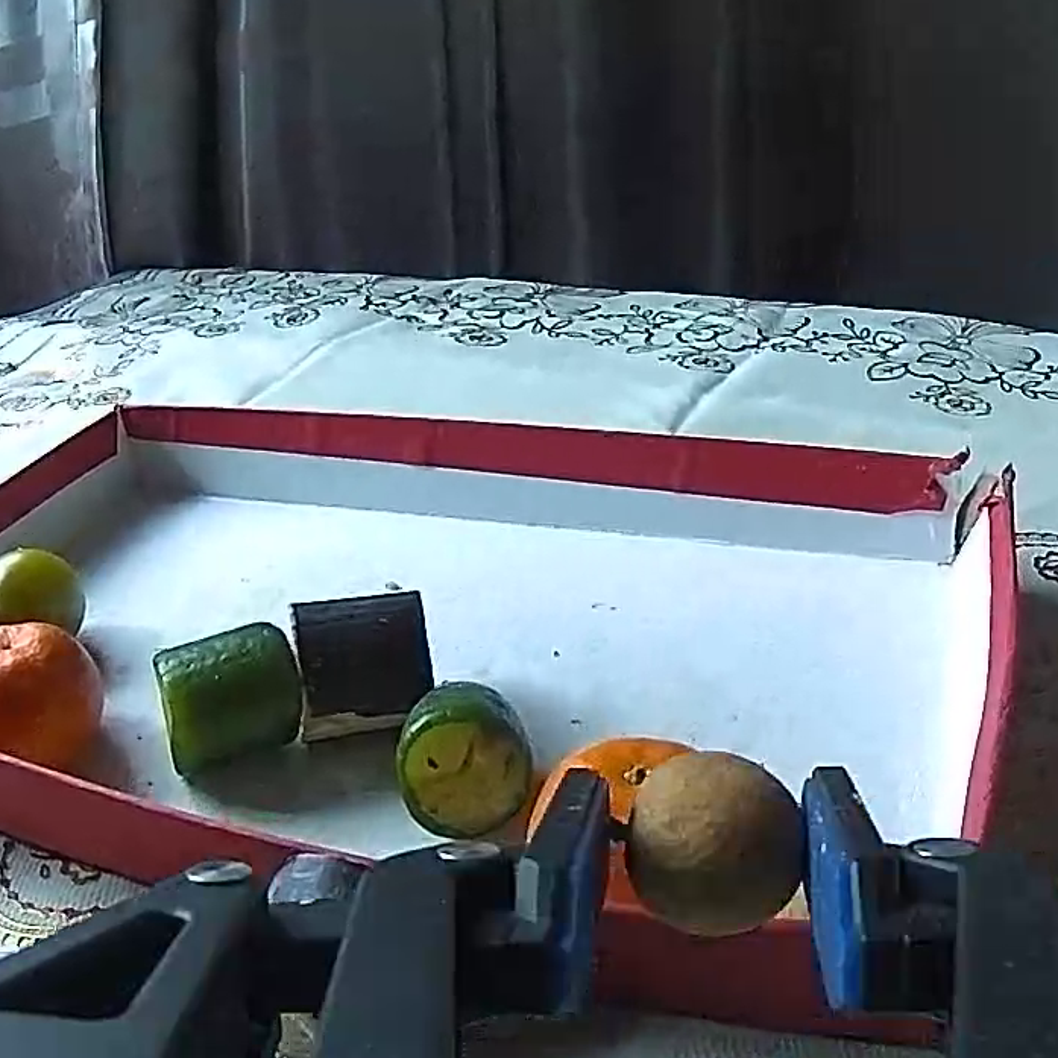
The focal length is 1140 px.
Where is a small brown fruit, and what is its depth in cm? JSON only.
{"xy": [717, 840], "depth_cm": 12.2}
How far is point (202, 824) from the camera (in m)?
0.200
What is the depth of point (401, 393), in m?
0.488
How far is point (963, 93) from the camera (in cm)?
115.7
